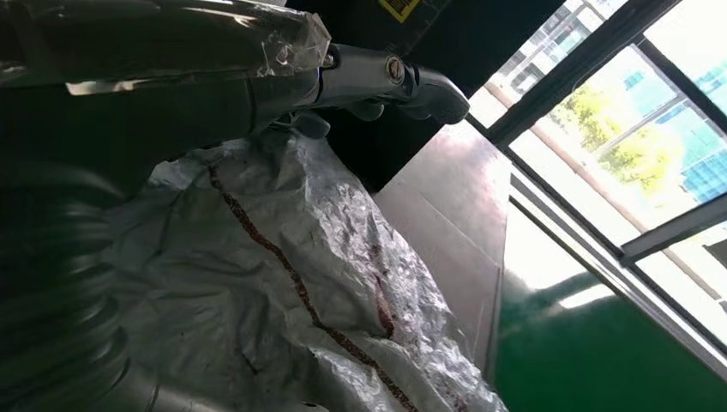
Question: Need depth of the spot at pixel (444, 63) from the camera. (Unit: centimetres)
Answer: 25.0 centimetres

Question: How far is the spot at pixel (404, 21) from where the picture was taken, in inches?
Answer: 9.6 inches

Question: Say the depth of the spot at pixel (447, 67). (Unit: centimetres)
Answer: 25.2 centimetres

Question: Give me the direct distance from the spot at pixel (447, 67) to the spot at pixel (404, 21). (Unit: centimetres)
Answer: 4.2 centimetres

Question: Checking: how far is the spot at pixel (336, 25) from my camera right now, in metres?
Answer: 0.260 metres

